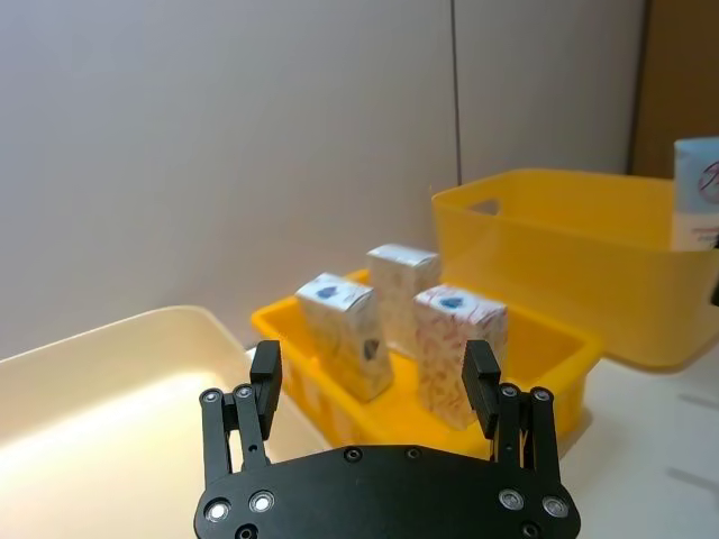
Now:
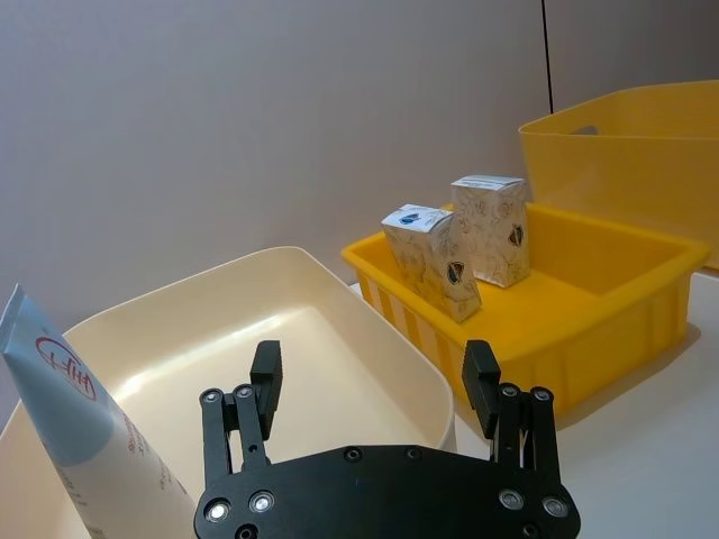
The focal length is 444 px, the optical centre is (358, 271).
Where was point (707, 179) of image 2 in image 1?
[596, 272]
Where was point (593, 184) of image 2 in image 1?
[498, 261]
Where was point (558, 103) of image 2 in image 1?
[466, 176]
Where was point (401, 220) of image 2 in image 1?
[318, 293]
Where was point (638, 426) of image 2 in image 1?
hidden
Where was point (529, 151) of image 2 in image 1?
[440, 221]
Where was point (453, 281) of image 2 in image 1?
[368, 358]
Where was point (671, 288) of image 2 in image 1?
[575, 385]
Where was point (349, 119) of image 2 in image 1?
[266, 175]
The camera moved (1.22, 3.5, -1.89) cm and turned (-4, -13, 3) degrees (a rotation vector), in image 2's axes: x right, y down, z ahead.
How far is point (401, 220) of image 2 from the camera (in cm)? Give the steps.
In image 1: (318, 293)
Lens distortion: small
With the camera's turn undone = (318, 293) rotated by (4, 13, -3) degrees = (420, 261)
Disparity in y = 261 − 220 = 41 px
Pixels from centre = 261 − 271 = -10 px
Depth = (focal length × move down − pixels from centre × move ahead) / disparity = (444 × 3.5 − (-10) × (-1.89)) / 41 = (1554 − 18.9) / 41 = 1535.1 / 41 = 37.4 cm
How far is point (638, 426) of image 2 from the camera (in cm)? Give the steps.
In image 1: hidden, so can't triangulate
Depth by eye ≈ 26.0 cm
